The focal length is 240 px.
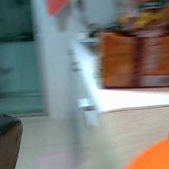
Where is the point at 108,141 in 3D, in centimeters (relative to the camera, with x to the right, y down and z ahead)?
(3.4, 8.0, 33.1)

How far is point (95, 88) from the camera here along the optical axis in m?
0.566

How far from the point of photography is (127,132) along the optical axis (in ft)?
1.138

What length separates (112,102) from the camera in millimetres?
473

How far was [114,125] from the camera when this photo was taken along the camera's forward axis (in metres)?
0.373

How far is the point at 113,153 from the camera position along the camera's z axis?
0.301 m

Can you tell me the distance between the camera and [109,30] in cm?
54.0

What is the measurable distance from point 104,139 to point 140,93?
20.1 cm

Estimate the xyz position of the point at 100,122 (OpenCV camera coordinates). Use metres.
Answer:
(0.027, 0.064, 0.405)

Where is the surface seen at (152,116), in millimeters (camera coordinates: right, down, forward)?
(112, 53, 398)

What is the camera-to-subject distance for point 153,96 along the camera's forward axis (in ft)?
1.635

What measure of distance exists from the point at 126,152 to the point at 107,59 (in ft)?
0.907

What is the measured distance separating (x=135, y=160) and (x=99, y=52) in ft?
1.103

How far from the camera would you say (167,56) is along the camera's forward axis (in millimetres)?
529

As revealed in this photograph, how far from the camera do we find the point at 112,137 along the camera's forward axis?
0.336 meters

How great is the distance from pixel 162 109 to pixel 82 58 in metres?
0.556
